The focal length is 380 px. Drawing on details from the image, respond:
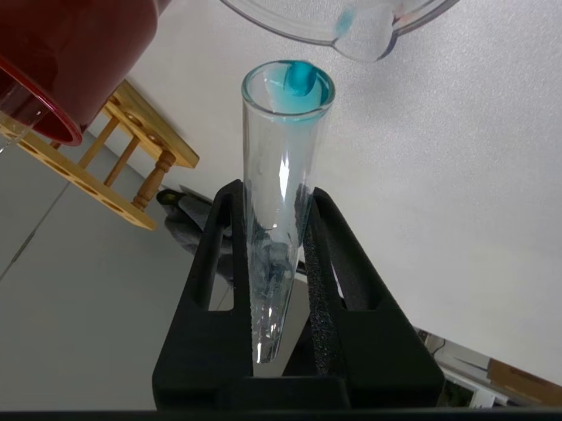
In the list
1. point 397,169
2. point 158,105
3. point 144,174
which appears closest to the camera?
point 397,169

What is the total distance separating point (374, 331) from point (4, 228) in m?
0.511

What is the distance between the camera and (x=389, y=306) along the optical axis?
83 millimetres

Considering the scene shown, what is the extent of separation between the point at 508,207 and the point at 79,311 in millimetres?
561

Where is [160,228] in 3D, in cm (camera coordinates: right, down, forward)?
(-21.0, 3.1, 64.1)

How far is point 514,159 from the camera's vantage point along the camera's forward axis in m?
0.183

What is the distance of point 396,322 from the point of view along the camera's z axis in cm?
7.9

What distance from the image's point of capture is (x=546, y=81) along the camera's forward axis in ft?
0.464

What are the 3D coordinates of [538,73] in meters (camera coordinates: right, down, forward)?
(0.089, -0.048, 0.140)

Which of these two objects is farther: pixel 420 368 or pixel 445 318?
pixel 445 318

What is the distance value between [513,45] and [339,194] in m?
0.176

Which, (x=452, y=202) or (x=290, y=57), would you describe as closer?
(x=290, y=57)

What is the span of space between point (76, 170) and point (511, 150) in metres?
0.276

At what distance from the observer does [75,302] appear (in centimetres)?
53.7

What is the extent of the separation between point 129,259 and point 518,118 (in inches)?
22.55

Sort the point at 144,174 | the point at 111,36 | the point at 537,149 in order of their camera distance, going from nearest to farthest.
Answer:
the point at 111,36, the point at 537,149, the point at 144,174

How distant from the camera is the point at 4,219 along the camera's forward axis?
0.433m

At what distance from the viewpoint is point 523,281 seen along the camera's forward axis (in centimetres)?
28.9

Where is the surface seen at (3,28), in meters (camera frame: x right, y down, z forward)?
(-0.086, -0.057, 0.107)

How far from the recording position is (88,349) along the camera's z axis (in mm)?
567

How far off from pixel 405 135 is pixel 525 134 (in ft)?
0.170

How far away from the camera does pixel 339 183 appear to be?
28.6cm

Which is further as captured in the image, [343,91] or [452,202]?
[452,202]
